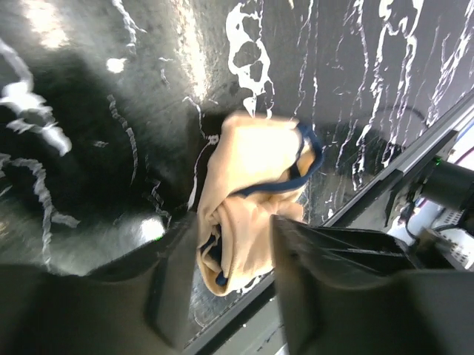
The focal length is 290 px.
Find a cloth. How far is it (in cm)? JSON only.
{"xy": [262, 163], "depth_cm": 15.9}
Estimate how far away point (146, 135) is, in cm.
12.1
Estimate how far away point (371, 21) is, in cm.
19.0
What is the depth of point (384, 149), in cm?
30.6
